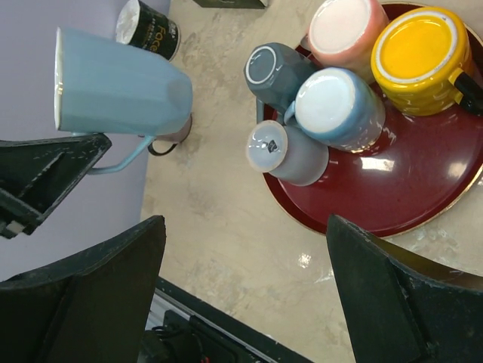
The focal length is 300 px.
I want to know the distance between the gripper fingertips and the red plate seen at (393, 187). Measure in cm. Write numbers in words.
Answer: Twenty-eight centimetres.
I want to know the distance between the gripper fingertips and the handle seen at (148, 139). Measure in cm. Write numbers in words.
Answer: Eighteen centimetres.
I want to know the distance between the gripper fingertips and the blue mug seen at (116, 88). Measure in cm. Write numbers in words.
Answer: Sixteen centimetres.
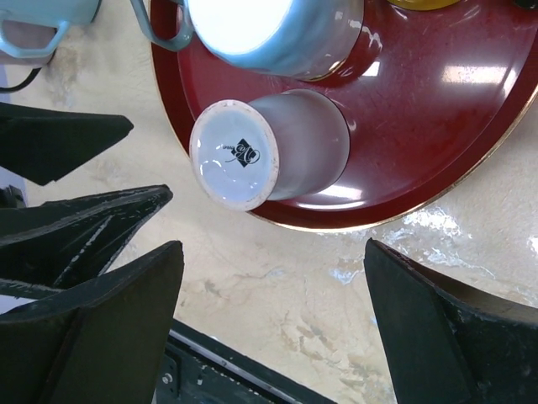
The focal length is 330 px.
I want to know the distance between the gripper fingertips and the red plate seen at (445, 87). Measure in cm. Write numbers in words.
Answer: Sixteen centimetres.
I want to know the distance between the gripper fingertips and the light blue mug seen at (60, 14). Measure in cm. Write numbers in words.
Answer: Thirty-five centimetres.
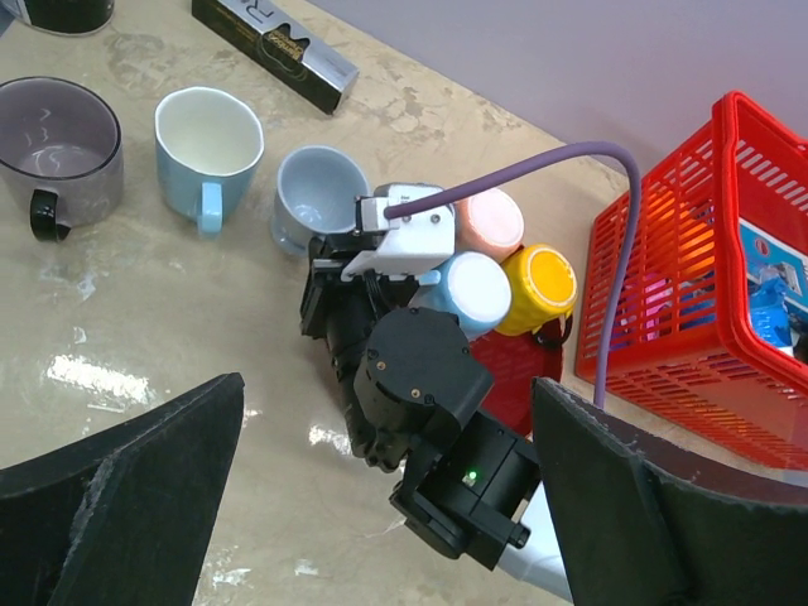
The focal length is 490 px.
I want to know the distance between the gripper fingertips and the yellow cup. Measure in cm. Write numbers in words.
Answer: Forty-one centimetres.
I want to know the distance between the gripper fingertips and the blue mug seen at (472, 289). Measure in cm. Write numbers in words.
Answer: Thirty-four centimetres.
